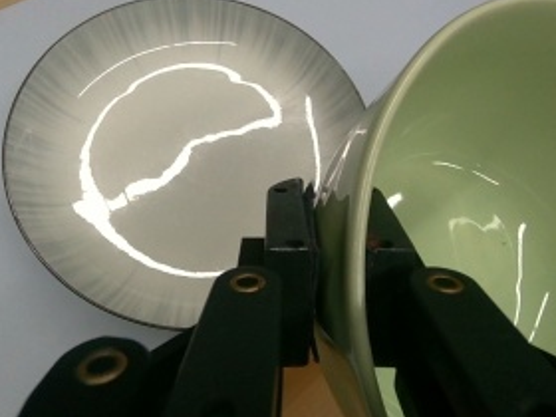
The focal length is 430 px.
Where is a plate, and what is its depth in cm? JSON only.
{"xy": [189, 104], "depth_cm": 24.5}
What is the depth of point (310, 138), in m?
0.249
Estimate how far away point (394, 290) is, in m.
0.077
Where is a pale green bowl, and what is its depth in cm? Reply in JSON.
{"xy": [525, 139], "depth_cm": 15.9}
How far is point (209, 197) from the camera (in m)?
0.230
